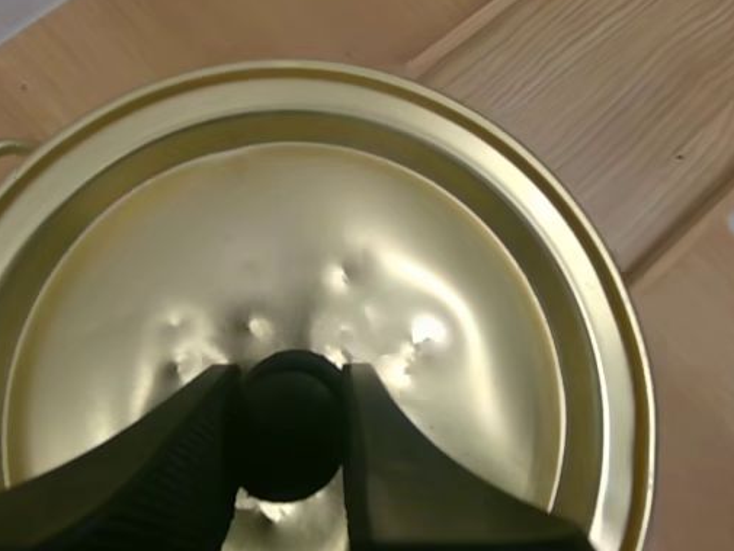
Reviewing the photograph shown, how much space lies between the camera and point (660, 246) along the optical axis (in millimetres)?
290

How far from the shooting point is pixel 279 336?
5.48 inches

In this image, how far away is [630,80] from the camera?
30.2 centimetres

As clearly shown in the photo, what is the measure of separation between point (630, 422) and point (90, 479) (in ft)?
0.378

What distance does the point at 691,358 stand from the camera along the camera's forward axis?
0.965 feet

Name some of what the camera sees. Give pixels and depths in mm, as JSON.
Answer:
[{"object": "gold lid", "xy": [284, 278], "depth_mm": 140}, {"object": "shallow wooden tray", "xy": [634, 89], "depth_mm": 302}]

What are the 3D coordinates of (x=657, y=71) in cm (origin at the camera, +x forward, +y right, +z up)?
(30.5, 15.9, 11.1)

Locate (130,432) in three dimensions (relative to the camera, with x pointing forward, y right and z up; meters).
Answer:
(0.091, -0.038, -0.025)

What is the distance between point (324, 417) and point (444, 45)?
0.222 metres

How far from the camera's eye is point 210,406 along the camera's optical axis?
105mm

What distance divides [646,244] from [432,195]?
7.61 inches

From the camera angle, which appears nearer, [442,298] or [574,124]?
[442,298]

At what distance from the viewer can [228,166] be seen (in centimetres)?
14.0

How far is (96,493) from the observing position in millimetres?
70

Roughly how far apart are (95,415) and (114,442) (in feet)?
0.184

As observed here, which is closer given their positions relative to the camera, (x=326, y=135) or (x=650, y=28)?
(x=326, y=135)

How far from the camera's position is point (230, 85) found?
13.3 cm

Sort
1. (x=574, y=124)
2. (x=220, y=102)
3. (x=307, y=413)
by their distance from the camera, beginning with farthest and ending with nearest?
(x=574, y=124)
(x=220, y=102)
(x=307, y=413)
